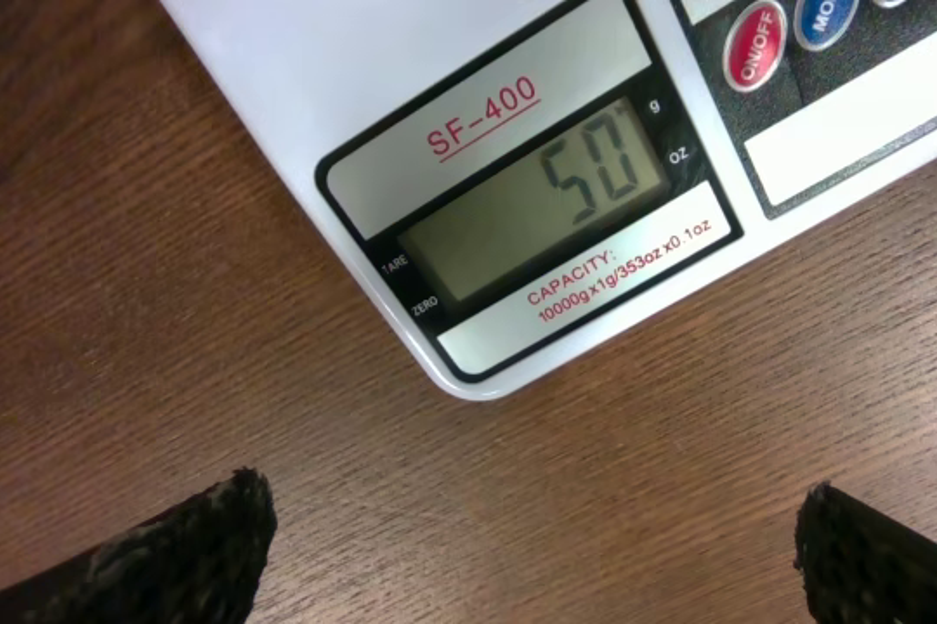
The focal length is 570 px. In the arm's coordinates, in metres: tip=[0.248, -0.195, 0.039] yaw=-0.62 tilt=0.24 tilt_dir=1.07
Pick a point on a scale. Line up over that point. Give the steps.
Scale: at (373, 70)
Going straight down, the gripper lands at: (548, 405)
Error right in the image: about -0.033 m
Error up in the image: about 0.075 m
Image right, in the arm's axes = (cos(yaw), sin(yaw)) = (cos(-0.62), sin(-0.62)) = (0.814, -0.581)
Image up, in the arm's axes = (-sin(yaw), cos(yaw)) = (0.581, 0.814)
Move = error right * image right + error up * image up = -0.033 * (0.814, -0.581) + 0.075 * (0.581, 0.814) = (0.017, 0.080) m
New position = tip + move = (0.248, -0.195) + (0.017, 0.080) = (0.265, -0.115) m
Length of the move = sqrt(0.017^2 + 0.080^2) = 0.082 m
Lined up before the move (within 0.02 m)? 0.082 >= 0.02, so no
